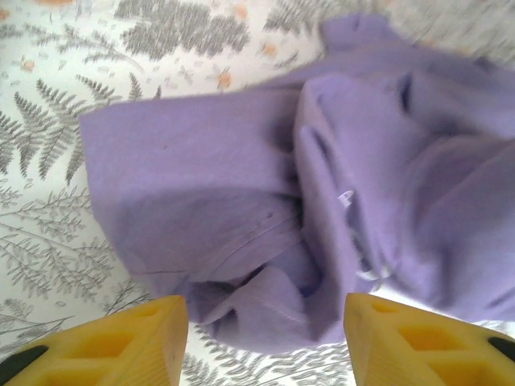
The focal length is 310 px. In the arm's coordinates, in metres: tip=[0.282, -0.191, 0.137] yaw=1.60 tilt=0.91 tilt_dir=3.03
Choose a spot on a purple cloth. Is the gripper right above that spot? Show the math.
Purple cloth: pixel (267, 201)
Going straight down, the gripper lands at: (240, 322)
Offset right in the picture: about 0.016 m
Offset up in the picture: about 0.071 m
Picture right, in the arm's axes = (cos(yaw), sin(yaw)) = (cos(1.60), sin(1.60)) = (-0.029, 1.000)
Picture up, in the arm's axes = (-sin(yaw), cos(yaw)) = (-1.000, -0.029)
Move = offset right * picture right + offset up * picture up = 0.016 * (-0.029, 1.000) + 0.071 * (-1.000, -0.029) = (-0.071, 0.014) m
Goal = tip + move = (0.282, -0.191) + (-0.071, 0.014) = (0.211, -0.177) m
Distance to move = sqrt((-0.071)^2 + 0.014^2) = 0.072 m
Lined up (within 0.02 m)? 0.072 >= 0.02, so no
